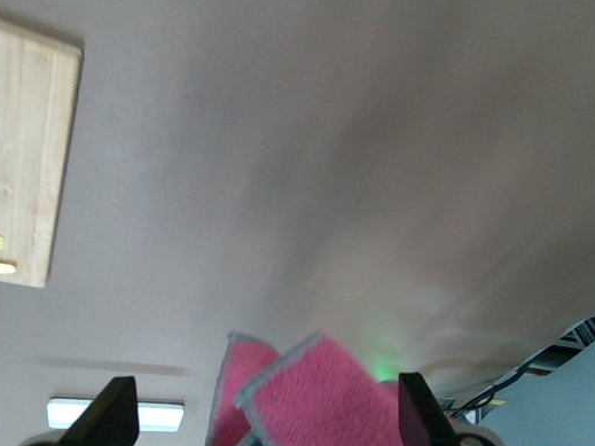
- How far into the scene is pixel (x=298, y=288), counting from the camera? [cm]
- around 62.7 cm
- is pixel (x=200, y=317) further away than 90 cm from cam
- no
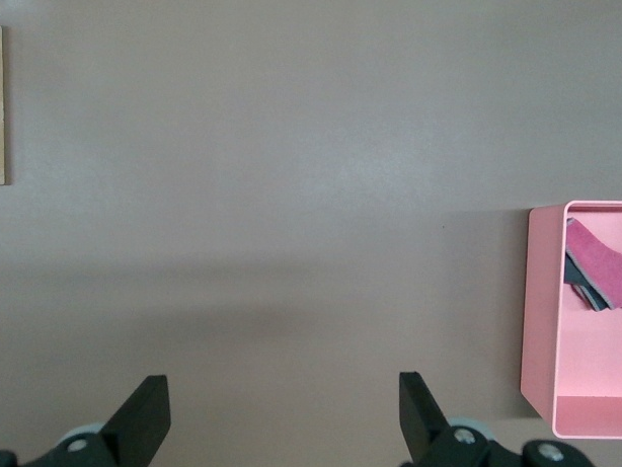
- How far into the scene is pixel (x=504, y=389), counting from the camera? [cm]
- around 61.8 cm
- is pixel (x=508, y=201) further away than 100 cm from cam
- no
